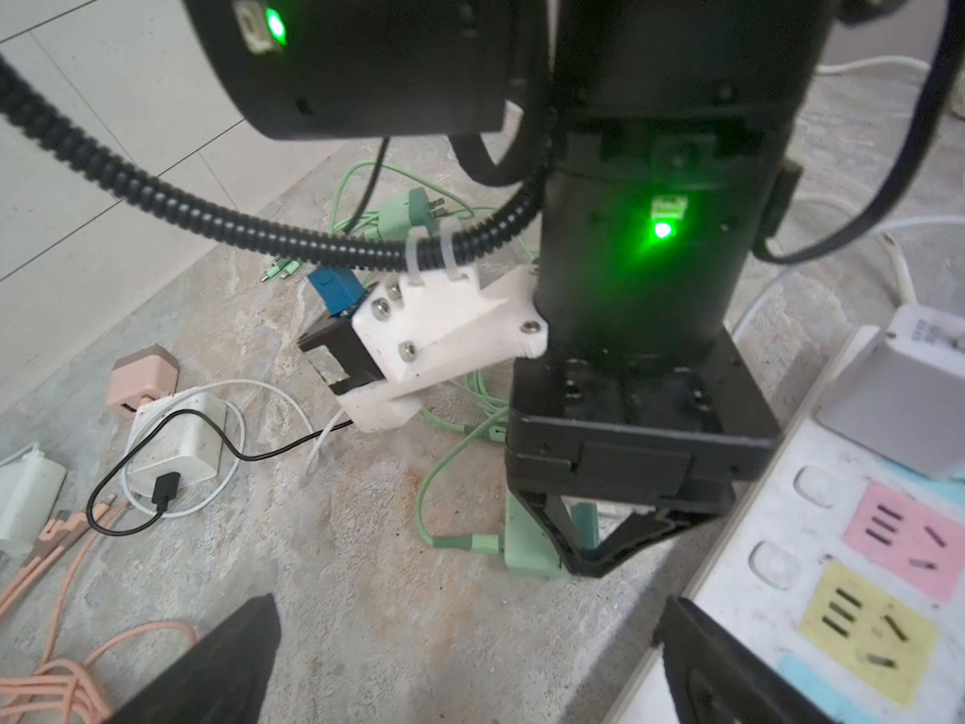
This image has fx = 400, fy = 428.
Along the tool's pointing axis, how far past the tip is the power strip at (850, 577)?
2 inches

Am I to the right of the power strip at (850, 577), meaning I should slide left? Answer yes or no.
No

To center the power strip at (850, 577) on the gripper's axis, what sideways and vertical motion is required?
6 inches to the right, 2 inches down

